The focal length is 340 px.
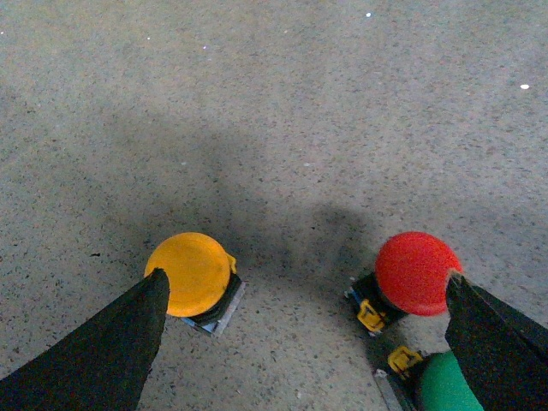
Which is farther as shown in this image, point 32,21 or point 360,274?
point 32,21

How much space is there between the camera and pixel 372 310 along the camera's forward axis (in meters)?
0.177

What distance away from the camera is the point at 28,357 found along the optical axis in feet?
0.674

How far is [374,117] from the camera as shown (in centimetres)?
29.3

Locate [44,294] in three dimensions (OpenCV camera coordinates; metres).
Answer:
(-0.151, 0.055, 0.223)

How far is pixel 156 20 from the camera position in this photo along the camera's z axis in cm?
37.4

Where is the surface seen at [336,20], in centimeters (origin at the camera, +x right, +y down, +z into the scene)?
(6.8, -20.5, 36.7)

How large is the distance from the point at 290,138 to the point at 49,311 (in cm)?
21.2

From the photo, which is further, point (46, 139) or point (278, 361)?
point (46, 139)

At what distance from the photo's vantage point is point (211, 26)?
1.203 feet

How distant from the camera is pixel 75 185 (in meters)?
0.266

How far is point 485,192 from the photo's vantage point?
253 mm

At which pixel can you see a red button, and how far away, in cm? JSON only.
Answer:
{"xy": [415, 272], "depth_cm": 14.6}

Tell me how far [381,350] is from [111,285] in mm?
176

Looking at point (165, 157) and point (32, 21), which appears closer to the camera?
point (165, 157)

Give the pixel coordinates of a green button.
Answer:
(445, 384)

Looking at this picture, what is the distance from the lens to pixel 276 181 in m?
0.262

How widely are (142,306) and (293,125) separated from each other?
0.234 metres

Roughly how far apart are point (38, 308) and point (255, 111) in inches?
8.60

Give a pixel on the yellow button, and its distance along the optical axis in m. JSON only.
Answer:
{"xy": [192, 275], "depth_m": 0.148}
